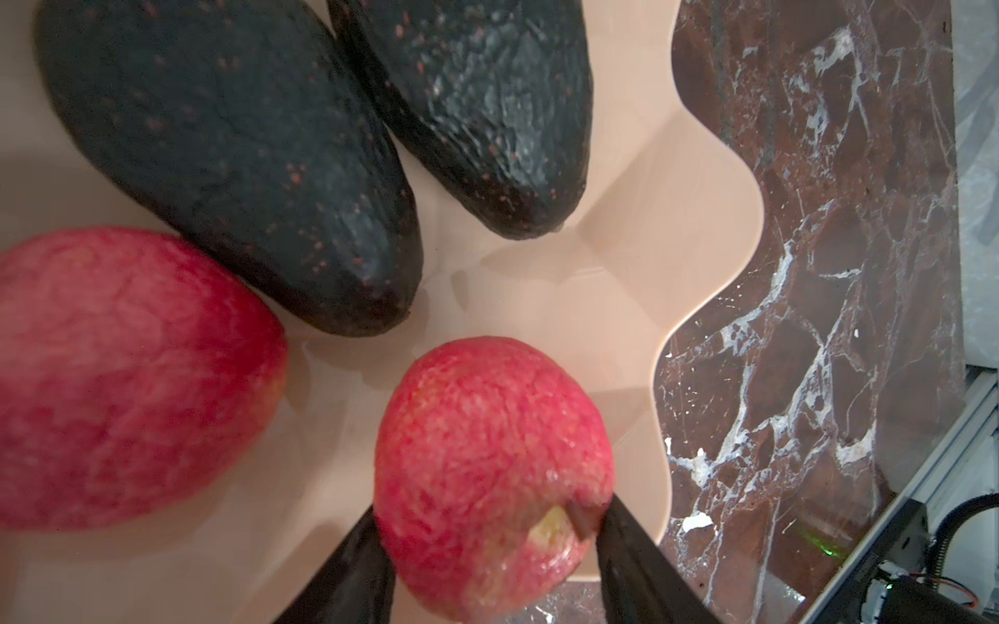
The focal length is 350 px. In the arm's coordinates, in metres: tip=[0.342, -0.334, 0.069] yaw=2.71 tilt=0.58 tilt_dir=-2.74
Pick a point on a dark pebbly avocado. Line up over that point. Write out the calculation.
Dark pebbly avocado: pixel (209, 100)
Going straight down, the gripper lands at: (494, 513)
Error right in the image ≈ -0.057 m
Error up in the image ≈ 0.088 m
Image right, in the arm's axes = (cos(yaw), sin(yaw)) = (cos(2.71), sin(2.71)) = (-0.908, 0.418)
Image up, in the arm's axes = (-sin(yaw), cos(yaw)) = (-0.418, -0.908)
Move = error right × image right + error up × image up = -0.057 × (-0.908, 0.418) + 0.088 × (-0.418, -0.908) = (0.015, -0.104) m
Goal = tip + move = (0.342, -0.334) + (0.015, -0.104) = (0.357, -0.438) m
Distance to move = √(0.015² + (-0.104)²) = 0.105 m
Lined up already (within 0.02 m)? 0.105 ≥ 0.02, so no
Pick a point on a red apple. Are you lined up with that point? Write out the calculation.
Red apple: pixel (494, 460)
Going straight down, the gripper lands at: (494, 513)
Error right in the image ≈ -0.010 m
Error up in the image ≈ 0.025 m
Image right, in the arm's axes = (cos(yaw), sin(yaw)) = (cos(2.71), sin(2.71)) = (-0.908, 0.418)
Image up, in the arm's axes = (-sin(yaw), cos(yaw)) = (-0.418, -0.908)
Move = error right × image right + error up × image up = -0.010 × (-0.908, 0.418) + 0.025 × (-0.418, -0.908) = (-0.001, -0.027) m
Goal = tip + move = (0.342, -0.334) + (-0.001, -0.027) = (0.341, -0.361) m
Distance to move = √((-0.001)² + (-0.027)²) = 0.027 m
Lined up (within 0.02 m)? 0.027 ≥ 0.02, so no
